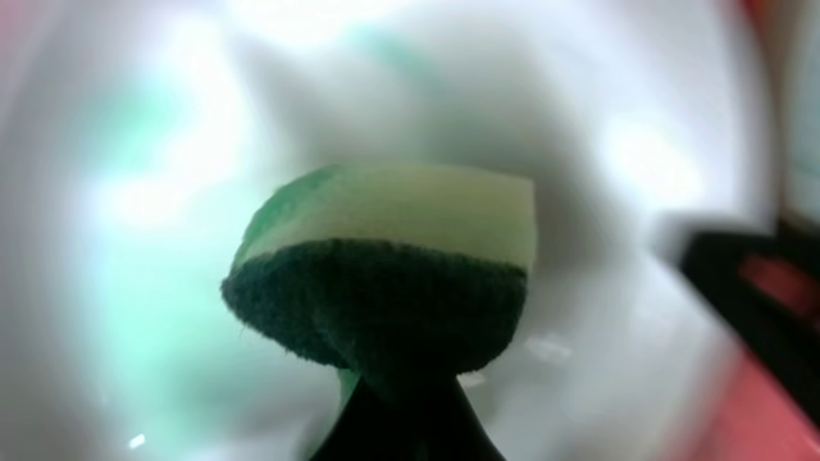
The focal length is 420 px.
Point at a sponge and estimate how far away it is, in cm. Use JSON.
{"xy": [377, 279], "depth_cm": 7.8}
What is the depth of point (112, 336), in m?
0.086
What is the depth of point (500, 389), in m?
0.130
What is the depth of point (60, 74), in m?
0.074
